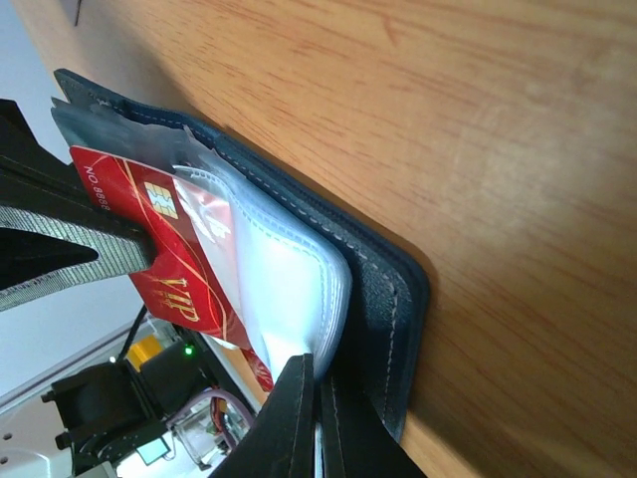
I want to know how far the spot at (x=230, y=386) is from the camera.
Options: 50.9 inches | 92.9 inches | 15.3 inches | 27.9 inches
15.3 inches
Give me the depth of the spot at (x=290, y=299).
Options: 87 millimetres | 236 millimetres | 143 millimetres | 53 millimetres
87 millimetres
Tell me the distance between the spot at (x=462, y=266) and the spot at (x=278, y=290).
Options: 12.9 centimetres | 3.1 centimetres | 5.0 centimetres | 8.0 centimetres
5.0 centimetres
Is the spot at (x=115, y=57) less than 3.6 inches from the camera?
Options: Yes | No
No
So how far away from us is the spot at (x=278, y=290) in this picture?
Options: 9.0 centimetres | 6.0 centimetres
9.0 centimetres
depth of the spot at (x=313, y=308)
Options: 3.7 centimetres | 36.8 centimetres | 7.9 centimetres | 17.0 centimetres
7.9 centimetres
